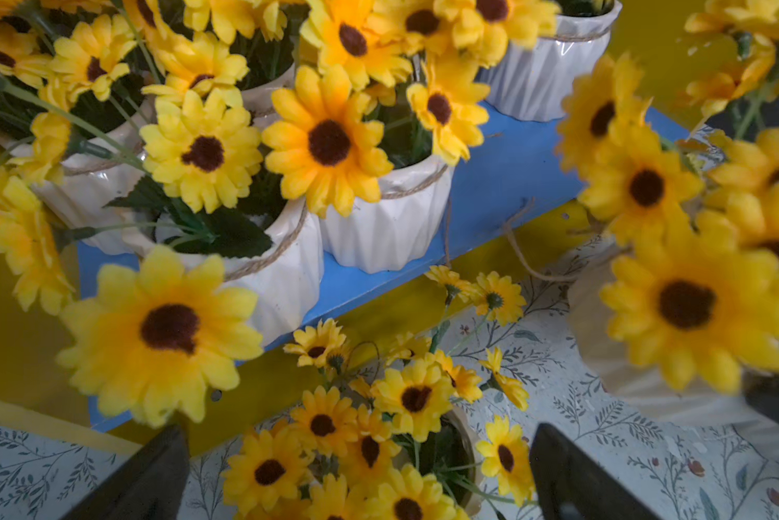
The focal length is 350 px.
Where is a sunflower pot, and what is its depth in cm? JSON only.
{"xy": [386, 232], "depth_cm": 19.1}
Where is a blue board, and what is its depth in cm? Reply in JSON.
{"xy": [511, 171], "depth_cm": 28.5}
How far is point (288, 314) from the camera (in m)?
0.184
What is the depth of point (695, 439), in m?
0.304
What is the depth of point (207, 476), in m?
0.288
